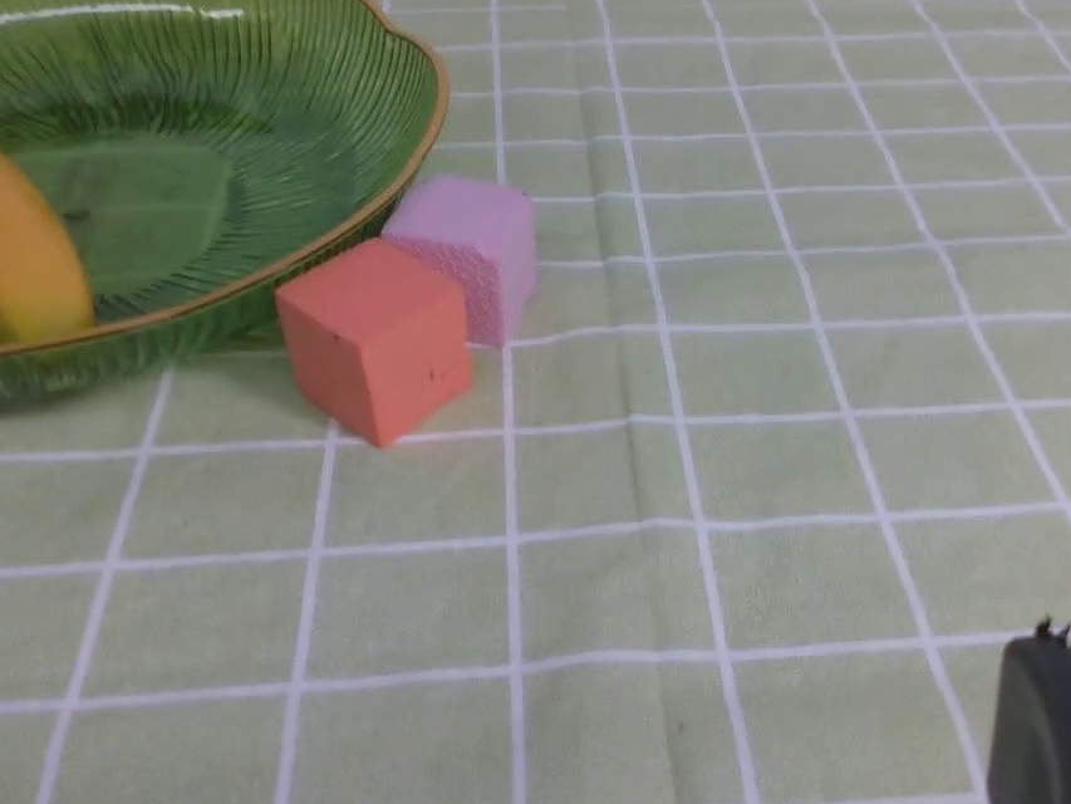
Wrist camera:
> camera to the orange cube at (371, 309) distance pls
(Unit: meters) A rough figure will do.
approx. 0.31 meters
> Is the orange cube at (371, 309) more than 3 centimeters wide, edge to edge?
yes
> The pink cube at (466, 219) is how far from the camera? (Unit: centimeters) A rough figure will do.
approx. 35 centimeters
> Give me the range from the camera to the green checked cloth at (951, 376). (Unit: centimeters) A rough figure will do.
approx. 36 centimeters
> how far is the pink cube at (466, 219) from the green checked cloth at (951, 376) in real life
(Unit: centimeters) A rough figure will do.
approx. 16 centimeters
